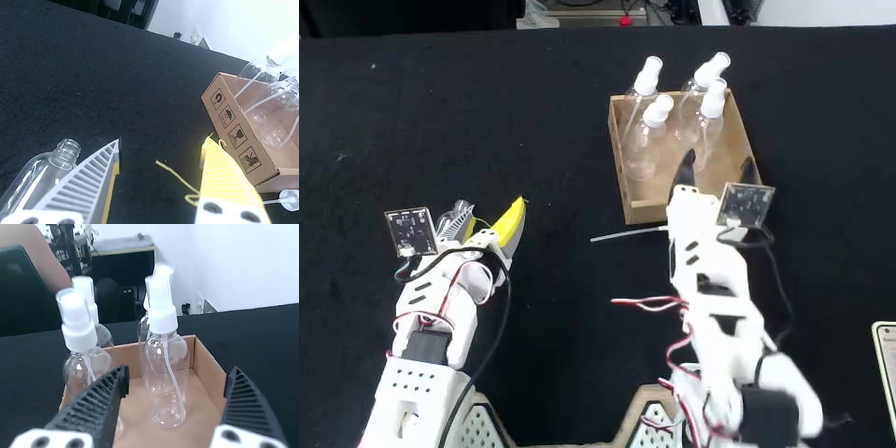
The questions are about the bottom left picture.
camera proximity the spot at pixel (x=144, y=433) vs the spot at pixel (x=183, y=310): the spot at pixel (x=144, y=433)
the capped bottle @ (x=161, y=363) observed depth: 7.5 in
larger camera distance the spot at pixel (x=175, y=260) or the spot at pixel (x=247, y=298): the spot at pixel (x=175, y=260)
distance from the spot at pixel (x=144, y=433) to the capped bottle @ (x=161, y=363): 3.1 in
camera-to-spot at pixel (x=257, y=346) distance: 12.3 in
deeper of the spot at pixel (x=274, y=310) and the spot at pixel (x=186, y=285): the spot at pixel (x=186, y=285)
